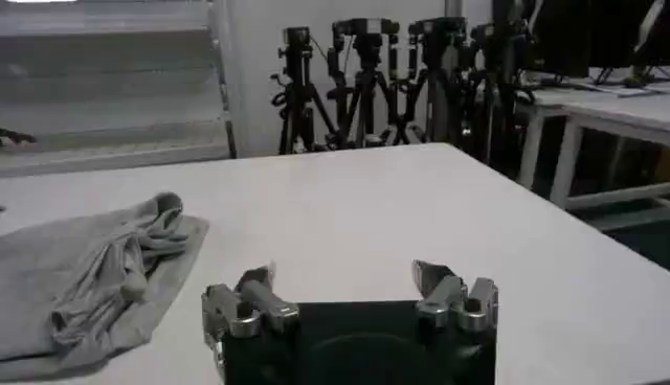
The actual distance between the surface at (158, 104) and the surface at (105, 285) is close to one hundred twenty centimetres.
The actual distance between the surface at (369, 69) and the surface at (520, 23) is close to fifty-six centimetres.
The actual distance between the surface at (527, 316) and the surface at (307, 144) is close to ninety-five centimetres.
The estimated depth of the surface at (307, 144) from the camera is one hundred sixteen centimetres.
In this image, the depth of the surface at (158, 104) is roughly one hundred thirty-three centimetres.
